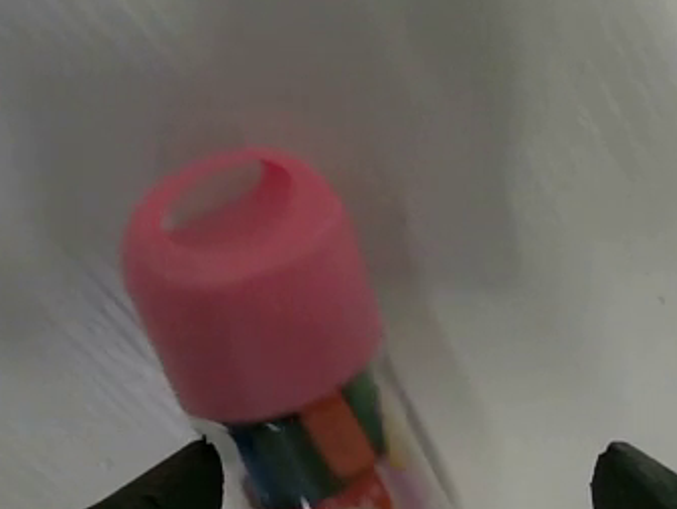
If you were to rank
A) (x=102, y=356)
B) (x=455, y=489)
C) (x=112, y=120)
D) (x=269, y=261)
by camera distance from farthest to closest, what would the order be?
1. (x=455, y=489)
2. (x=102, y=356)
3. (x=112, y=120)
4. (x=269, y=261)

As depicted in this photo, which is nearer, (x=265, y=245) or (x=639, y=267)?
(x=265, y=245)

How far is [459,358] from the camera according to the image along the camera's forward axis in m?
0.186

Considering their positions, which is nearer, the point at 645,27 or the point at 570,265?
the point at 645,27

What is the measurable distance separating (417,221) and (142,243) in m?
0.057

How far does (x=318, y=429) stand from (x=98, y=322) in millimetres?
61

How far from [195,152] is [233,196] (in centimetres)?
1.2

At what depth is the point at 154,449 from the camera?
19.2 cm

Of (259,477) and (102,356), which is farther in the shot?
(102,356)

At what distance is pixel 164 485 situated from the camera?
0.393ft

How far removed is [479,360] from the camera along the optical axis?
18.7 centimetres

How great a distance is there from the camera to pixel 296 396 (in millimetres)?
140

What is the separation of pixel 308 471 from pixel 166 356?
0.033 metres

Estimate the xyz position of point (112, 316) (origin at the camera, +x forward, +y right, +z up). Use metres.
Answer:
(0.177, -0.049, -0.014)

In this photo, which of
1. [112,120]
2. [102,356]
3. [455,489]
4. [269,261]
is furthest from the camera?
[455,489]

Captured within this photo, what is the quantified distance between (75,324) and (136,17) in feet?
0.216

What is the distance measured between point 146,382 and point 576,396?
0.104 meters

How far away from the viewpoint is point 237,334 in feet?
0.453

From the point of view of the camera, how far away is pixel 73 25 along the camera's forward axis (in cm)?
15.3

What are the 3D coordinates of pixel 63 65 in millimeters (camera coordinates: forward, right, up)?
(156, -50, 34)

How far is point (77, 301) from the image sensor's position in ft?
0.574

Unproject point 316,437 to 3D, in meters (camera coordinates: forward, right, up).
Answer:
(0.144, -0.004, -0.034)

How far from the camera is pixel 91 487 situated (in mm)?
195
